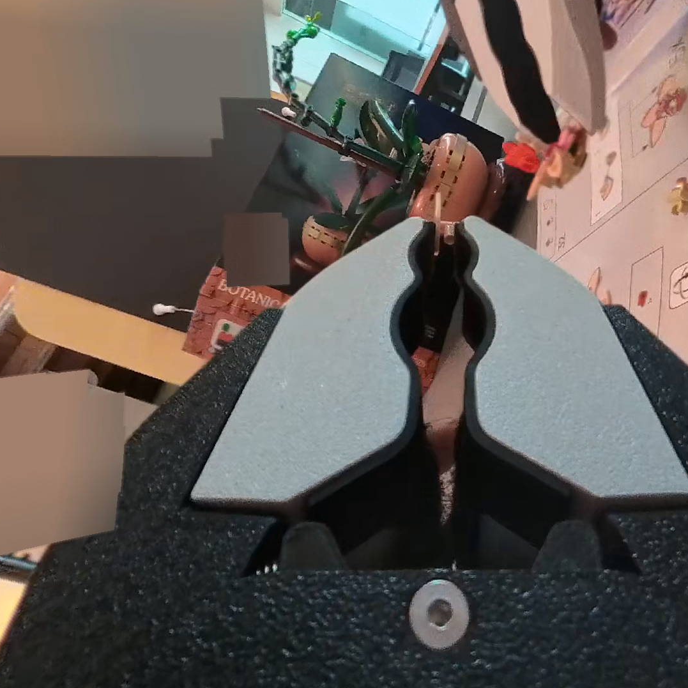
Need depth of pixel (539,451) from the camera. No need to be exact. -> 7 cm
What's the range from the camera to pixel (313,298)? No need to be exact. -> 10 cm
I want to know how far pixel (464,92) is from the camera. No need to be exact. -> 285 cm
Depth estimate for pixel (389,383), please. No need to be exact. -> 8 cm
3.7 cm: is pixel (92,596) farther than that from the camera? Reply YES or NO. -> YES
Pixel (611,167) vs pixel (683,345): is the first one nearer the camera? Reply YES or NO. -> NO
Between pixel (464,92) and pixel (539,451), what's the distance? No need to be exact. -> 327 cm
